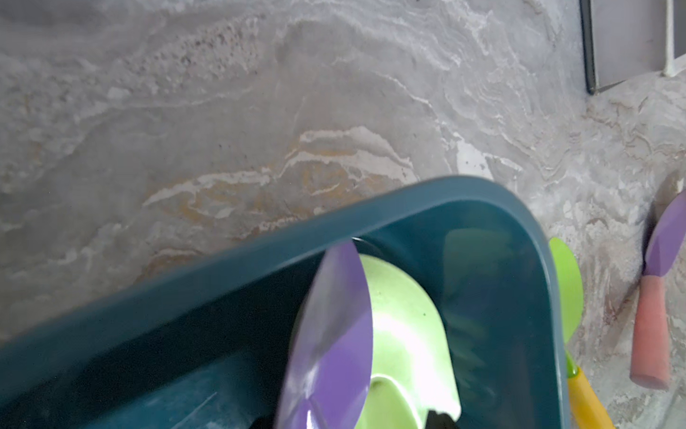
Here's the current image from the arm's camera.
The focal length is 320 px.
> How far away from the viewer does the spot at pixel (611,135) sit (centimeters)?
26.0 centimeters, roughly.
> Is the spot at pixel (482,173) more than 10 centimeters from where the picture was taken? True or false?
True.
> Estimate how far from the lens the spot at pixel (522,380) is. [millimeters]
Estimated at 112 millimeters.
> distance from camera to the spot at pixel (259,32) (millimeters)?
Depth: 118 millimeters.
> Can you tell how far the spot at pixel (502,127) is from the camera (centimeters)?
Depth: 18.8 centimeters.
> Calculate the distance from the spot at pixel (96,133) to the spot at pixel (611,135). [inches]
Looks like 13.2 inches.
